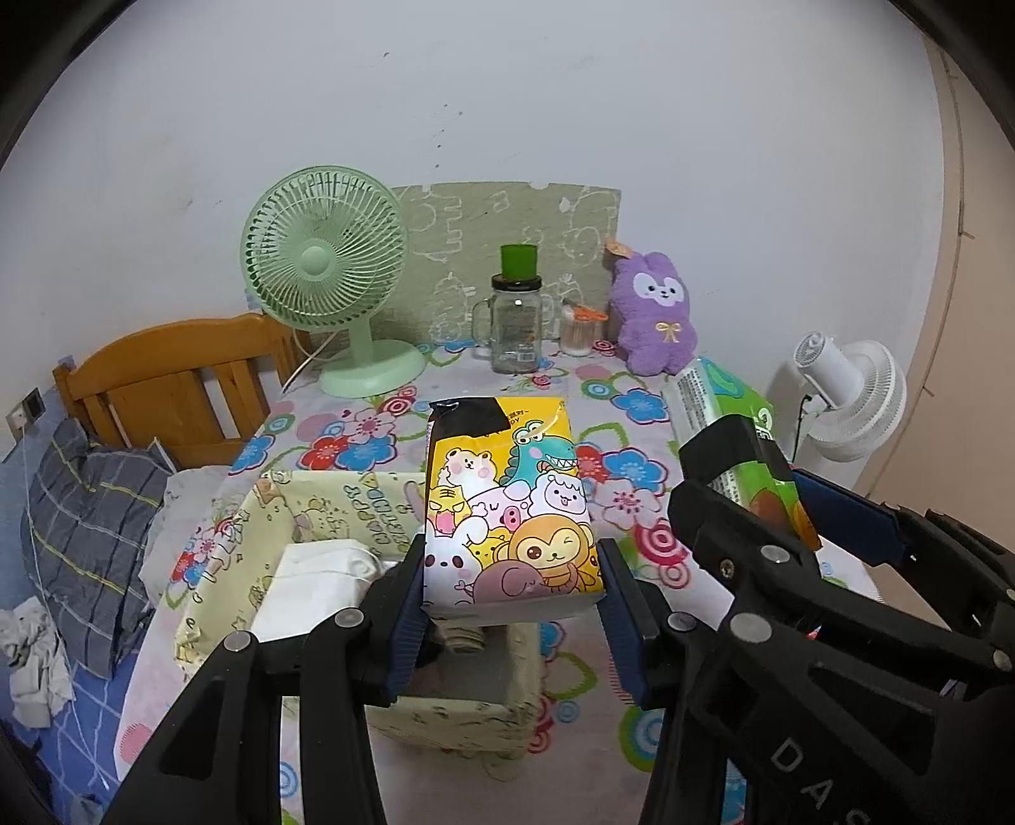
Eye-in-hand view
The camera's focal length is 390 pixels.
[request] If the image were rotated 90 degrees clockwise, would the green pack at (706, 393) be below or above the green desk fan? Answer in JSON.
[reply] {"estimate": "below"}
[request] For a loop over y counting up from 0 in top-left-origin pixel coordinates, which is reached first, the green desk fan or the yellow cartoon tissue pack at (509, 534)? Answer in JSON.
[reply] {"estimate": "the green desk fan"}
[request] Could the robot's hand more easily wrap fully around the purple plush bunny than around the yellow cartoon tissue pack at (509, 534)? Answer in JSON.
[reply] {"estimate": "no"}
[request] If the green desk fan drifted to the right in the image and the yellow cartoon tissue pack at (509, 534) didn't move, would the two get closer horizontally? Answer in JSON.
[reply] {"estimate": "yes"}
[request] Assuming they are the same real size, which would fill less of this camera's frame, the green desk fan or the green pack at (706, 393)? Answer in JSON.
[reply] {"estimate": "the green desk fan"}
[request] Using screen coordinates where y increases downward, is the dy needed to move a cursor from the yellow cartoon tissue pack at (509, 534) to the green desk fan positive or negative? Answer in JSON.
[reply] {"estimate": "negative"}
